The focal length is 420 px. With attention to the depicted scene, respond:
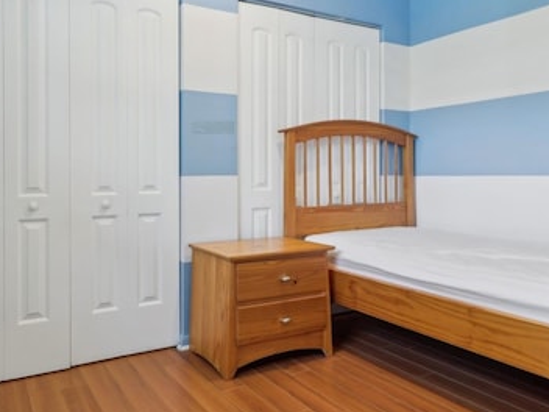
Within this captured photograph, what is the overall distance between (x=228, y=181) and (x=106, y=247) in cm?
78

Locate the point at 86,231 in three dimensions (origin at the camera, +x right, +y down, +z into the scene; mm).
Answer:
(-957, 128, 2023)

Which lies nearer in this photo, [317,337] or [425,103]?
[317,337]

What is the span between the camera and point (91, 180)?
2.02m

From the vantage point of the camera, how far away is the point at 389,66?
3238 millimetres

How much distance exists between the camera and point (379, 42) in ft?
10.4

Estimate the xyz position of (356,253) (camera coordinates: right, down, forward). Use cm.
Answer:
(41, 24, 233)

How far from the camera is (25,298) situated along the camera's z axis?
1871 millimetres

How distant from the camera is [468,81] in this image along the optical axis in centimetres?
300

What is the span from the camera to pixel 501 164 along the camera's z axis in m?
2.86

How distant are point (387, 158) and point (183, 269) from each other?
5.74 feet

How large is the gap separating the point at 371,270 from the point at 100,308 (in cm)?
140

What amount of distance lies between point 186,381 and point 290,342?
56cm

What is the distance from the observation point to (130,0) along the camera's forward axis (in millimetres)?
2074

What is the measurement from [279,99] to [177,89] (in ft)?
2.30

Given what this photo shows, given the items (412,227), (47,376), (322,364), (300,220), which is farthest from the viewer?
(412,227)

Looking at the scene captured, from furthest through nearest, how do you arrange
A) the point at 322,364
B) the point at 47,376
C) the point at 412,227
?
the point at 412,227 > the point at 322,364 > the point at 47,376

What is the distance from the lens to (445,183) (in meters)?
3.17

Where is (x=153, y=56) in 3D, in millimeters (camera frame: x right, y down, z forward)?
(-666, -816, 2175)

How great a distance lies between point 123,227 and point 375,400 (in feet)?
4.66

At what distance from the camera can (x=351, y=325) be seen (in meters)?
2.93

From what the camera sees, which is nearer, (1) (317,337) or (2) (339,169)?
(1) (317,337)

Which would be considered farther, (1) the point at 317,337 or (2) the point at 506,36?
(2) the point at 506,36
